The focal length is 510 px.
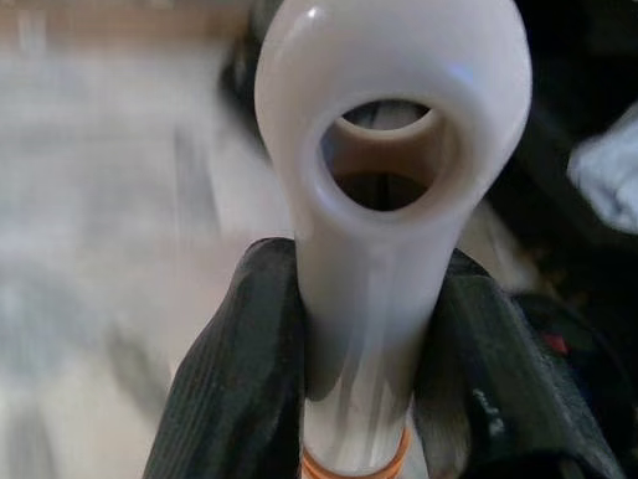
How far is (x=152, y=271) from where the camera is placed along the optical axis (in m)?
0.914

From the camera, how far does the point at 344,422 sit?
0.298 feet

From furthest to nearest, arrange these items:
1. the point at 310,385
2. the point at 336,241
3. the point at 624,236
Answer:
the point at 624,236 → the point at 310,385 → the point at 336,241

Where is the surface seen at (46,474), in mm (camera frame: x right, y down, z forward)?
(-381, 329, 714)

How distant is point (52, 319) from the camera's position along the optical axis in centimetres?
82.0

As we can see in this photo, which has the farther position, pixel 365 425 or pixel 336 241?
pixel 365 425

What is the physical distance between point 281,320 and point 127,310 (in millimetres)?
868

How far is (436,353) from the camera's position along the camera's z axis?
7.6 centimetres

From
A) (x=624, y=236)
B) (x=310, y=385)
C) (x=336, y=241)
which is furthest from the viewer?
(x=624, y=236)

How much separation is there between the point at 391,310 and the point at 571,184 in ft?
2.862

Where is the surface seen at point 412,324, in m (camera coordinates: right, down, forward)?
(0.013, 0.012, 0.073)

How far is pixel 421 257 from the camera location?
64 millimetres

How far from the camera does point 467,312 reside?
7.2 centimetres

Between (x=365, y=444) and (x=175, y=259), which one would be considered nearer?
(x=365, y=444)

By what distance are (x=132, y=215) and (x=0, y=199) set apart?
220mm

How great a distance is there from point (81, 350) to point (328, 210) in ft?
2.826

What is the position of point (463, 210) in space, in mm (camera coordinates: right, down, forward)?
(18, -4, 62)

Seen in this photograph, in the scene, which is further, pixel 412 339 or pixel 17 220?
pixel 17 220

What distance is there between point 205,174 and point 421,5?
1.049 m

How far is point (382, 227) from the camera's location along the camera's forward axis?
61mm

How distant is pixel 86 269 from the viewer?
2.873ft

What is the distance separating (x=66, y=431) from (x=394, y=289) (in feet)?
2.715

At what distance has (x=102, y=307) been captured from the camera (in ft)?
2.806
